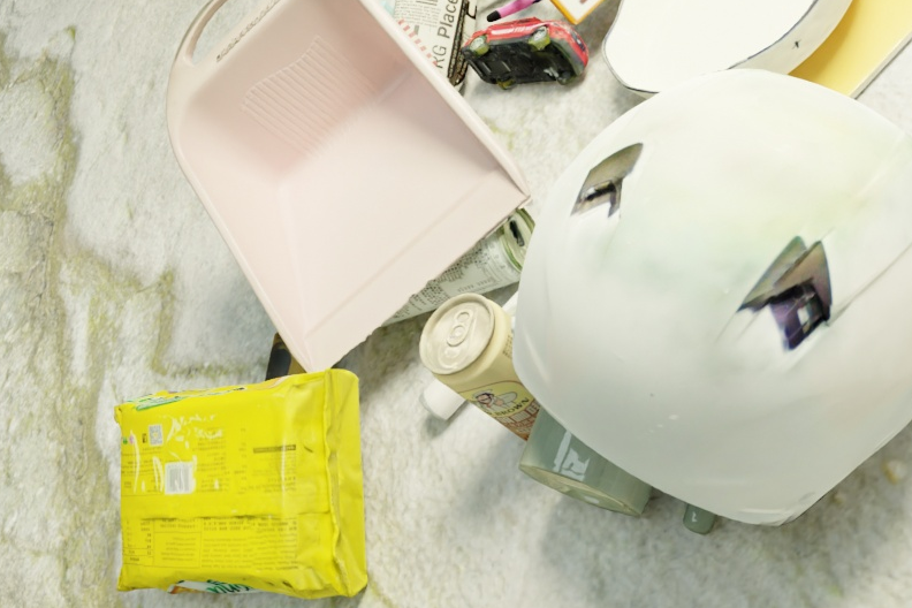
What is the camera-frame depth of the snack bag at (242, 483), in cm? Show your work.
Opposite edges: (120, 483), (363, 483)
Actual size across the line of sight ≈ 17.7 cm
Size in pixels = 363 − 120 = 243 px
Focal length ≈ 1060 px
Depth = focal length × actual size ÷ size in pixels = 1060 × 17.7 ÷ 243 = 77.2 cm
